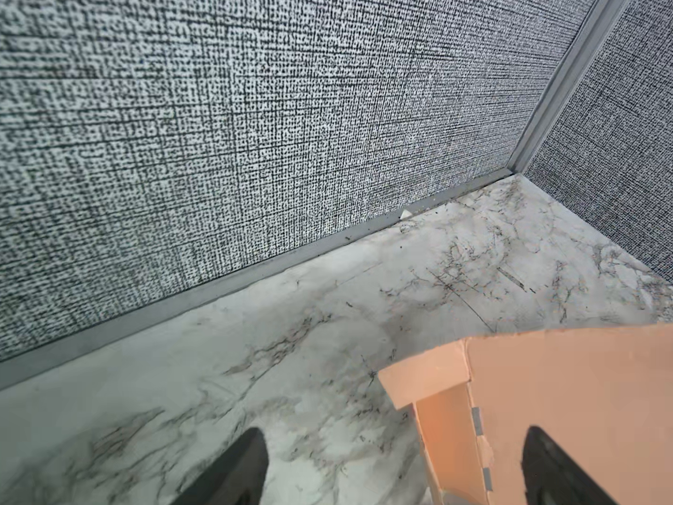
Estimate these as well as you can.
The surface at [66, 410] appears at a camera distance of 23.5cm.
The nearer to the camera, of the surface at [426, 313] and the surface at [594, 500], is the surface at [594, 500].
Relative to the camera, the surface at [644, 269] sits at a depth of 45.9cm.
